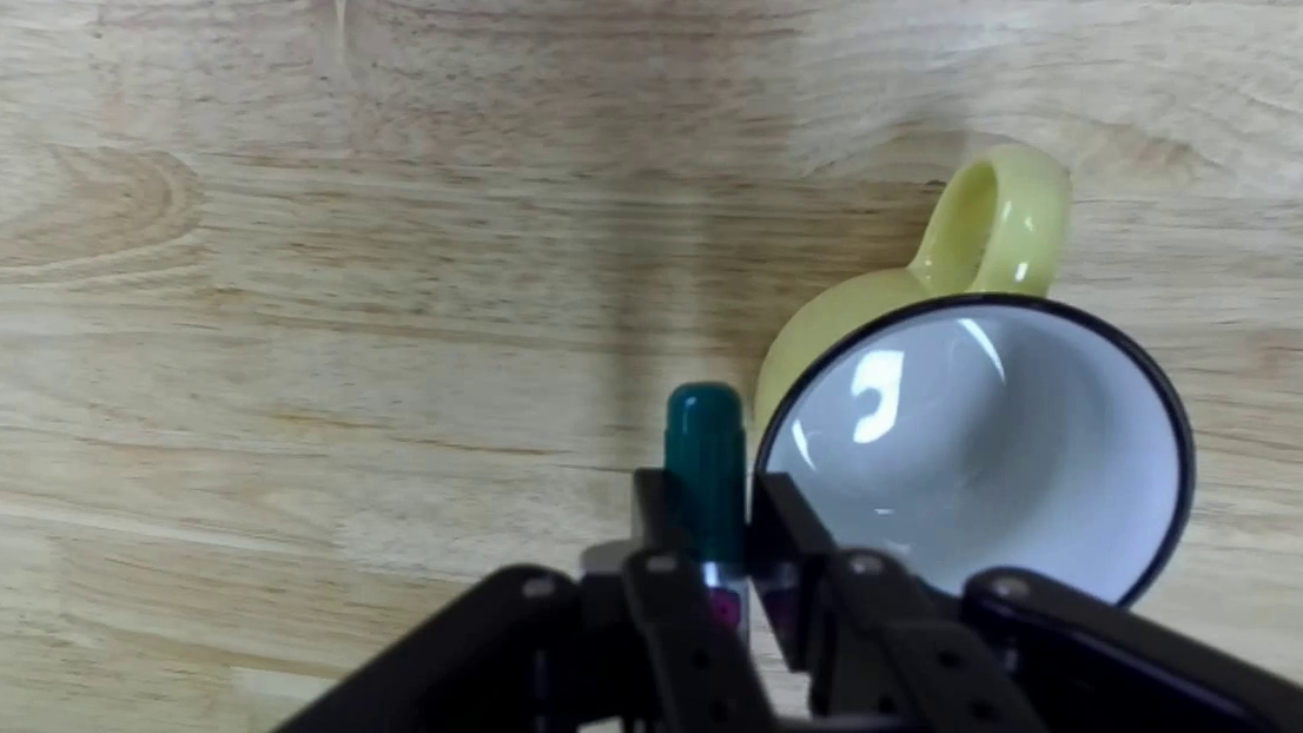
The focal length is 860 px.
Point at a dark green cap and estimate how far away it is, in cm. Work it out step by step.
Position in the image: (706, 471)
Edges: (705, 382), (705, 563)
Size in pixels = 563 - 382 = 181 px
Physical size ~ 3.6 cm
Distance from the camera = focal length * physical size / size in pixels = 860 * 3.6 / 181 = 17.1 cm
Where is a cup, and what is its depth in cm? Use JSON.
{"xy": [981, 460], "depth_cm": 27.5}
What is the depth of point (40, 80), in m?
0.294
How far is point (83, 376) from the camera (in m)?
0.326
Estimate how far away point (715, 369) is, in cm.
28.9
